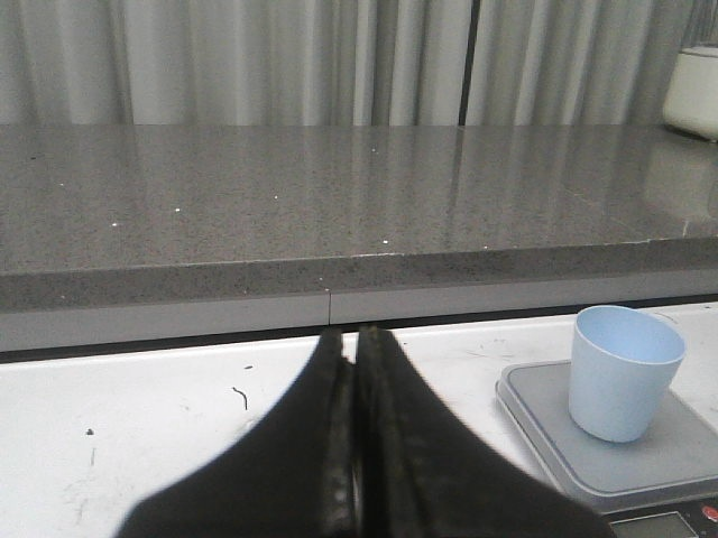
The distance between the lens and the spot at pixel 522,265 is 619mm.
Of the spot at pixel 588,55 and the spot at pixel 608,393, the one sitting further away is the spot at pixel 588,55.
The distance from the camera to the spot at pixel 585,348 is 400mm.
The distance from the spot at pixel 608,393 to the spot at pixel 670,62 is 1130mm.
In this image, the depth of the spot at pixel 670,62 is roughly 1255mm.
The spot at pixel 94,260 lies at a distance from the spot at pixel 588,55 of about 1080mm.
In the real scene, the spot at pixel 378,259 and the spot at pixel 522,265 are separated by 167mm, point to point.
